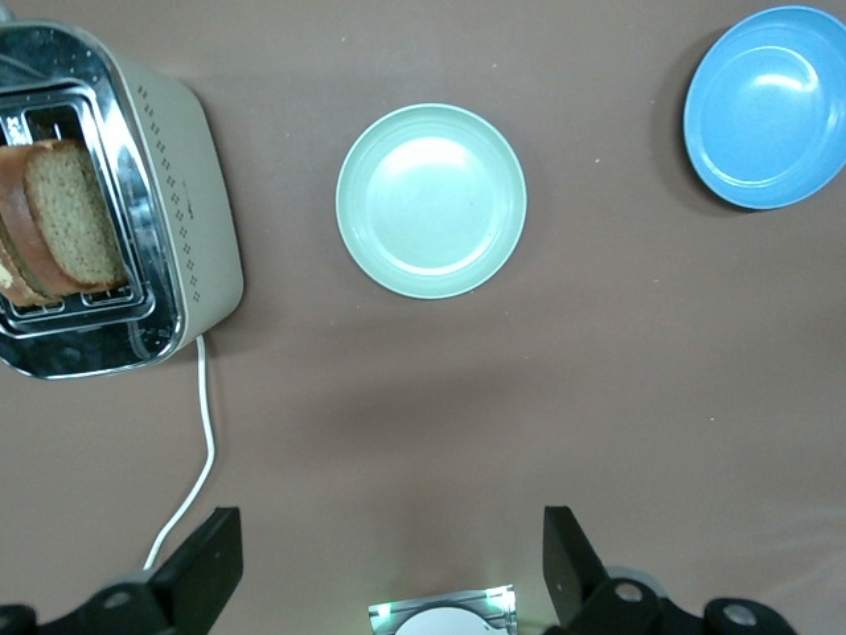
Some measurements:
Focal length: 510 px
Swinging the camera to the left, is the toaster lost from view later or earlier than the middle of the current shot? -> Later
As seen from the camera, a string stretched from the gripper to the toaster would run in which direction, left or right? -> Left
